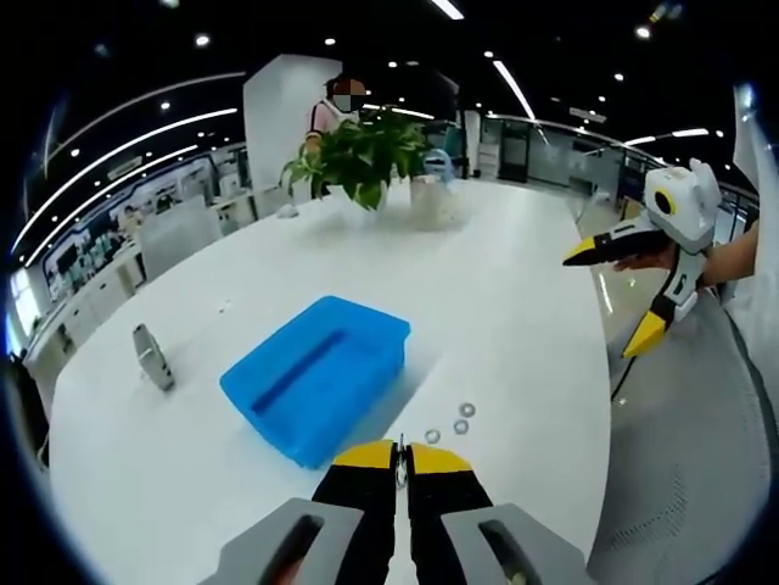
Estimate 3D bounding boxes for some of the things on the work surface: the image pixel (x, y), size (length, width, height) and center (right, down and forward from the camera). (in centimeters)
- blue plastic tray: [304, 389], [16.8, 12.7, 5.0], [-7.2, 8.0, 24.1] cm

